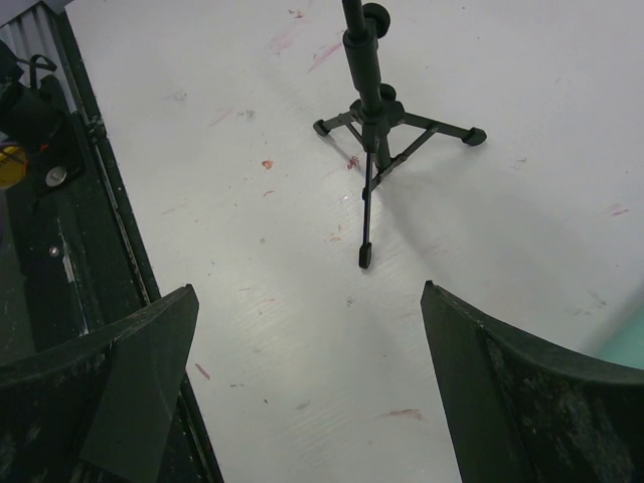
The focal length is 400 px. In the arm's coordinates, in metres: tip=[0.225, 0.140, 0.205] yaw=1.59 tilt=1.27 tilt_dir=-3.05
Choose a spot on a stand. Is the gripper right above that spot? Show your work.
Stand: pixel (376, 111)
Going straight down, the gripper lands at: (372, 354)
Gap right in the image ≈ 0.025 m
Gap up in the image ≈ 0.157 m
Image right, in the arm's axes = (cos(yaw), sin(yaw)) = (cos(1.59), sin(1.59)) = (-0.019, 1.000)
Image up, in the arm's axes = (-sin(yaw), cos(yaw)) = (-1.000, -0.019)
Move = gap right × image right + gap up × image up = 0.025 × (-0.019, 1.000) + 0.157 × (-1.000, -0.019) = (-0.157, 0.022) m
Target = tip + move = (0.225, 0.140) + (-0.157, 0.022) = (0.068, 0.162) m
Length of the move = √((-0.157)² + 0.022²) = 0.159 m
Lined up (within 0.02 m)? 0.159 ≥ 0.02, so no
